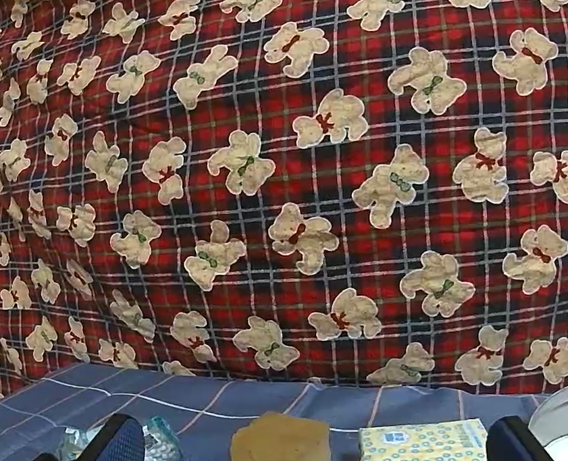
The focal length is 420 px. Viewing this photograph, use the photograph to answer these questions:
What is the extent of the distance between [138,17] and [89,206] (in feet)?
0.886

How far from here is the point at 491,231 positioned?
0.381 m

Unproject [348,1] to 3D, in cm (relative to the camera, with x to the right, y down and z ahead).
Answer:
(6.6, -26.0, 41.1)

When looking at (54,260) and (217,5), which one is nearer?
(217,5)

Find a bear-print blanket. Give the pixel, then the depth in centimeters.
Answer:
(377, 138), 39.7 centimeters

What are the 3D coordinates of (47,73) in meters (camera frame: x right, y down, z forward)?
(-0.354, -0.250, 0.521)

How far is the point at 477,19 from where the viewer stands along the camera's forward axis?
35.9cm

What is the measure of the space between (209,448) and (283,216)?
24.0cm

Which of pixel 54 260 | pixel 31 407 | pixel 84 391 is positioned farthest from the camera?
pixel 54 260

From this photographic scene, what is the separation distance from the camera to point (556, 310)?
0.372 m

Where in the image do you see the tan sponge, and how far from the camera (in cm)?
(283, 452), 26.1 cm

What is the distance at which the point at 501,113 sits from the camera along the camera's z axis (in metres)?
0.363

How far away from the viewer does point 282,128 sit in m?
0.426

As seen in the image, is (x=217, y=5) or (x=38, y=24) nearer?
(x=217, y=5)

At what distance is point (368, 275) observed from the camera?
0.417m

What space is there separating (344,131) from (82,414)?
1.360ft

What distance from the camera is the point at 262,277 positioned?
448 millimetres

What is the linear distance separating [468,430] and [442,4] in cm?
40.6

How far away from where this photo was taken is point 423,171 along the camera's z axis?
15.34 inches
